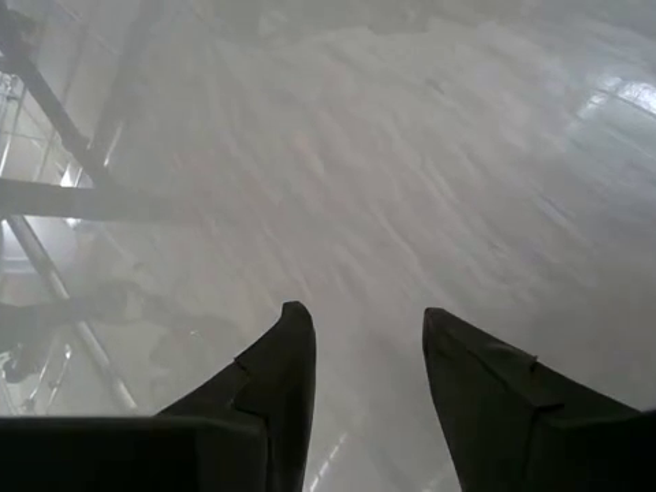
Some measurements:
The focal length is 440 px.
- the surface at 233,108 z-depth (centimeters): 18.7
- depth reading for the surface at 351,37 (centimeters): 15.3
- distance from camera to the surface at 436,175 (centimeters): 13.4
